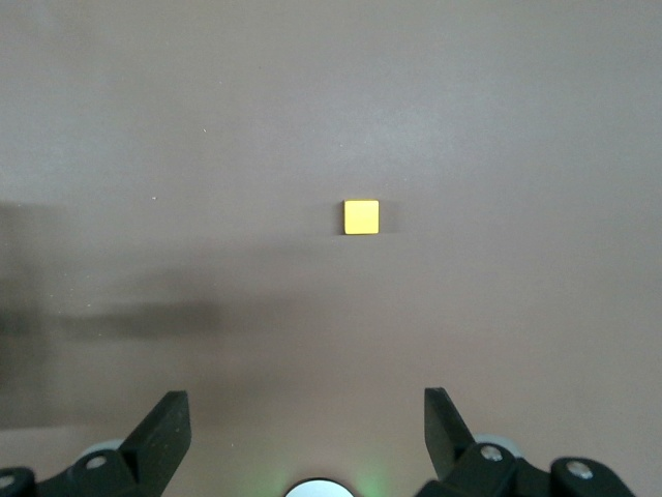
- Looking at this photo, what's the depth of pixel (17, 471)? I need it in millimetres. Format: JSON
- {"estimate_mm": 100}
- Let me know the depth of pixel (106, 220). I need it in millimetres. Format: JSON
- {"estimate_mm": 658}
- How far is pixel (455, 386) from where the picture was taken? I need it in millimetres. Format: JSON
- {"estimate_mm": 708}
